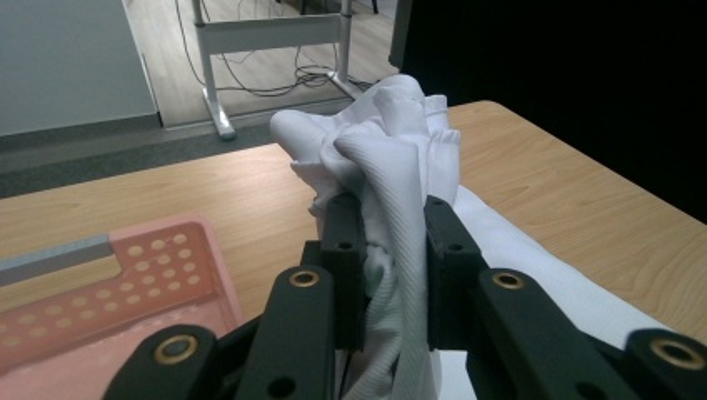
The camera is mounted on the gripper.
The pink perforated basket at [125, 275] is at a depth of 10.4 inches.
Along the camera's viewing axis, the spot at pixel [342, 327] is 3.2 inches out.
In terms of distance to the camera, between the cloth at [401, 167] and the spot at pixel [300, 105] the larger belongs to the spot at pixel [300, 105].
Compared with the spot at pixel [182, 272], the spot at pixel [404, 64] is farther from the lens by 52.1 inches.
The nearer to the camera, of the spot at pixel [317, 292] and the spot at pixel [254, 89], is the spot at pixel [317, 292].
